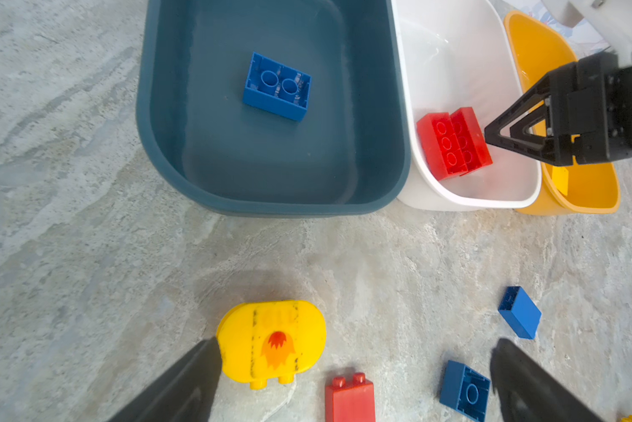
### Judging by the image, how wide do you think the blue brick at [464, 393] is?
1: 39 millimeters 2: 20 millimeters
1

### How far off is the blue brick at [464, 393] from whoever took this picture?
1: 438 millimeters 2: 227 millimeters 3: 118 millimeters 4: 844 millimeters
2

### Compute the depth of the yellow tub at [542, 50] in camera coordinates.
1: 240 millimeters 2: 410 millimeters
2

